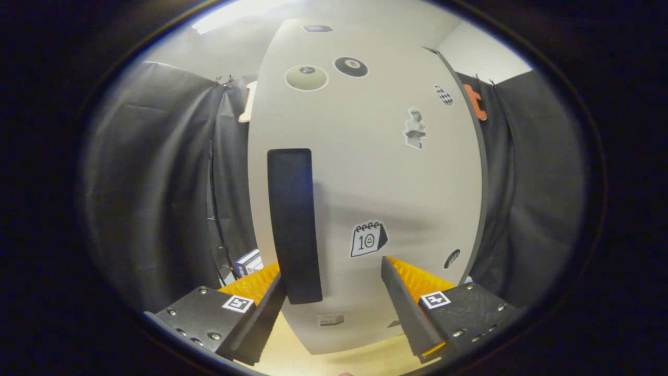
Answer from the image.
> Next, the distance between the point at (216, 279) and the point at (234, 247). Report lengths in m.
Roughly 0.300 m
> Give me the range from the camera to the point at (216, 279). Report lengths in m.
Roughly 0.632 m
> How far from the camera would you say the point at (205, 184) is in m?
Roughly 0.608 m
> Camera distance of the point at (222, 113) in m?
Roughly 0.582 m
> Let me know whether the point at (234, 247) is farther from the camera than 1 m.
Nope
